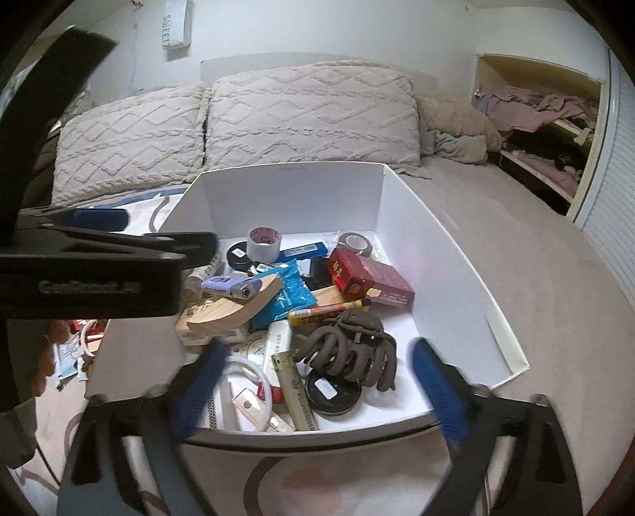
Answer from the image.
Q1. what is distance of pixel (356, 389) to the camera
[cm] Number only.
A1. 18.7

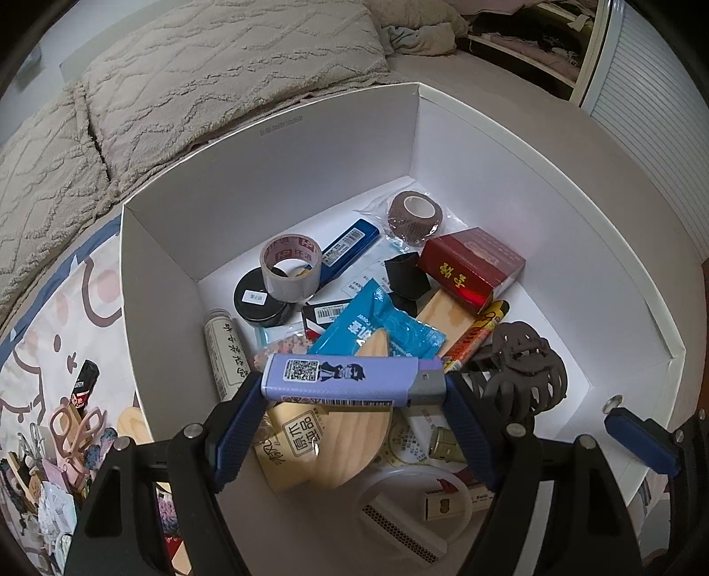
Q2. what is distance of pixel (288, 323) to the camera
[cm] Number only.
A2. 20.1

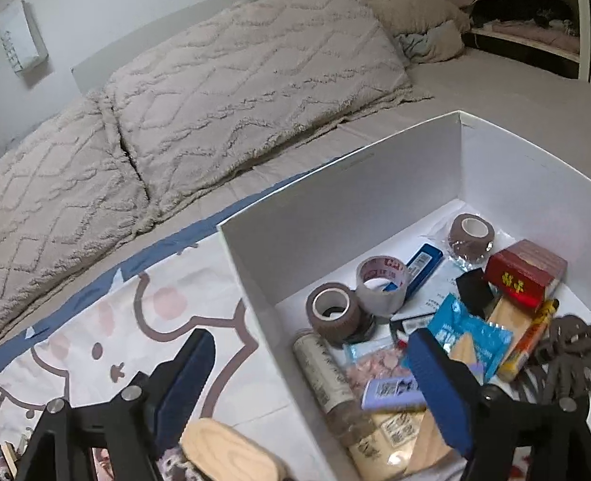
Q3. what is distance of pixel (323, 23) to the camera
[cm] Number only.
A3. 53.6

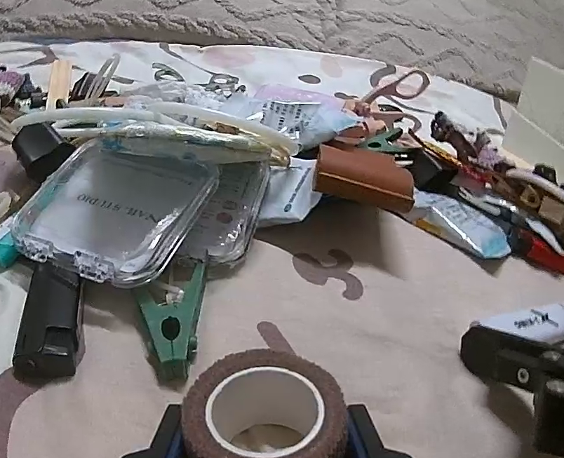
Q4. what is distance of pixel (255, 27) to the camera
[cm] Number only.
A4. 66.7

